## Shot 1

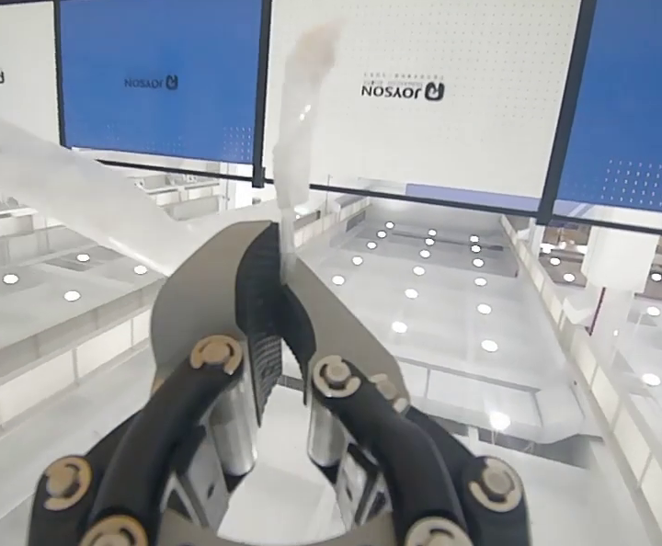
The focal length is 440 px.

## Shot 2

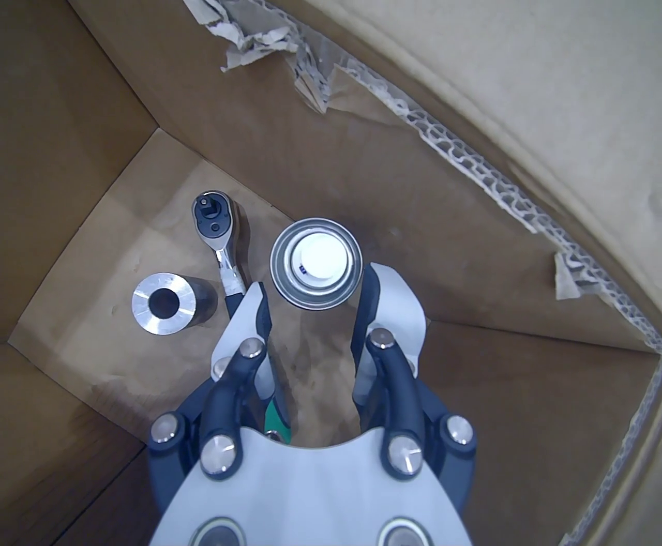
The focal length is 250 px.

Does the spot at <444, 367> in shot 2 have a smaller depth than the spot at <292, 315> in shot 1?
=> no
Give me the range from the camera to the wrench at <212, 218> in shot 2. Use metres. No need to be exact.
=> approximately 0.2 m
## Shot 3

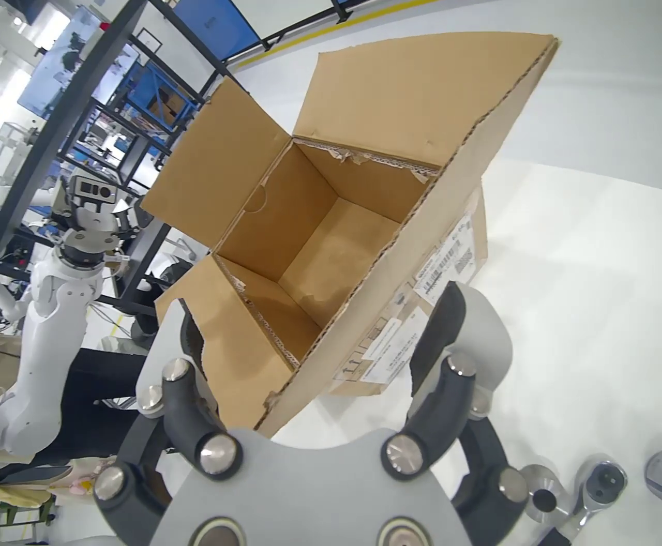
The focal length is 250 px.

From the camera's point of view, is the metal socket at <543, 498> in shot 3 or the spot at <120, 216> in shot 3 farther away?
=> the spot at <120, 216> in shot 3
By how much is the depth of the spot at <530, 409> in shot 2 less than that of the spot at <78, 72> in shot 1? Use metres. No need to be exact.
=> 2.4 m
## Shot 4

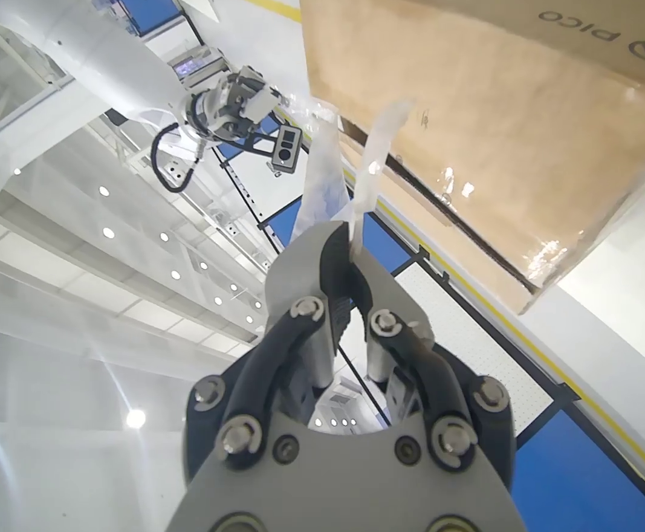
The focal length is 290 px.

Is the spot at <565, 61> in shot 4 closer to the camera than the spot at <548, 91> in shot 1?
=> yes
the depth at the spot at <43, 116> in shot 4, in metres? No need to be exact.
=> approximately 4.3 m
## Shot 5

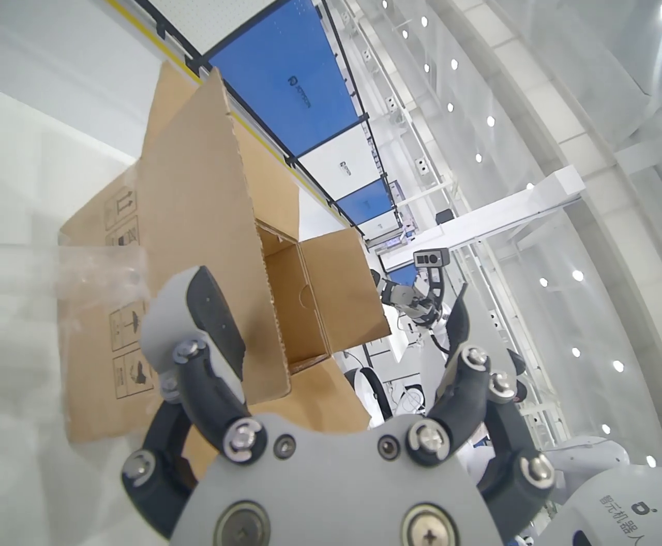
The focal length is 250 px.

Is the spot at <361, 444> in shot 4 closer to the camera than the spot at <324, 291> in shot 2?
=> yes
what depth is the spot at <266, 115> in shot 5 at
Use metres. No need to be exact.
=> approximately 2.4 m
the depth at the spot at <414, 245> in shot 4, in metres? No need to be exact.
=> approximately 2.6 m
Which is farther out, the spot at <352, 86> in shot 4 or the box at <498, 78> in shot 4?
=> the spot at <352, 86> in shot 4
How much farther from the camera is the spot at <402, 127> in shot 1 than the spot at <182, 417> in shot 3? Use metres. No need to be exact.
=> 2.1 m
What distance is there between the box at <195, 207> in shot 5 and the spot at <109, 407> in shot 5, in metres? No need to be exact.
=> approximately 0.2 m
